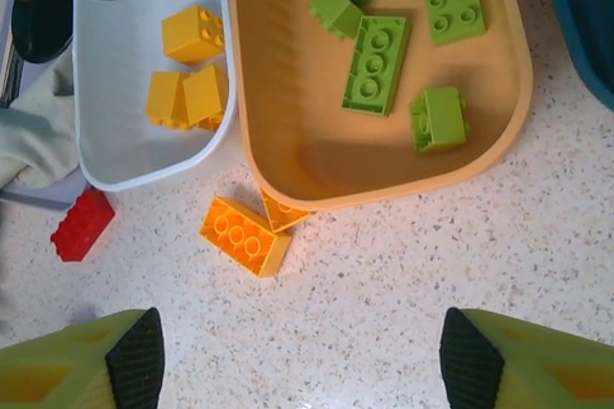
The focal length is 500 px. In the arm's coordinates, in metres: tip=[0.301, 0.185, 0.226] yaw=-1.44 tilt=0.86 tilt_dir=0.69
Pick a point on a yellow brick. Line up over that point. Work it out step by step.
Yellow brick: pixel (193, 33)
Where the gripper would land: (505, 288)
Error right in the image ≈ -0.203 m
Error up in the image ≈ 0.190 m
Image right, in the arm's axes = (cos(yaw), sin(yaw)) = (cos(-1.44), sin(-1.44)) = (0.130, -0.991)
Image up, in the arm's axes = (-sin(yaw), cos(yaw)) = (0.991, 0.130)
Move = error right × image right + error up × image up = -0.203 × (0.130, -0.991) + 0.190 × (0.991, 0.130) = (0.162, 0.226) m
Target = tip + move = (0.301, 0.185) + (0.162, 0.226) = (0.463, 0.411) m
Length of the move = √(0.162² + 0.226²) = 0.278 m
Lined up before moving (within 0.02 m)? 0.278 ≥ 0.02, so no
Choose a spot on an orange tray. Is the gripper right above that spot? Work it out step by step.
Orange tray: pixel (319, 156)
Where the gripper would land: (505, 288)
Error right in the image ≈ -0.110 m
Error up in the image ≈ 0.086 m
Image right, in the arm's axes = (cos(yaw), sin(yaw)) = (cos(-1.44), sin(-1.44)) = (0.130, -0.991)
Image up, in the arm's axes = (-sin(yaw), cos(yaw)) = (0.991, 0.130)
Move = error right × image right + error up × image up = -0.110 × (0.130, -0.991) + 0.086 × (0.991, 0.130) = (0.071, 0.120) m
Target = tip + move = (0.301, 0.185) + (0.071, 0.120) = (0.372, 0.305) m
Length of the move = √(0.071² + 0.120²) = 0.139 m
Lined up (within 0.02 m)? 0.139 ≥ 0.02, so no
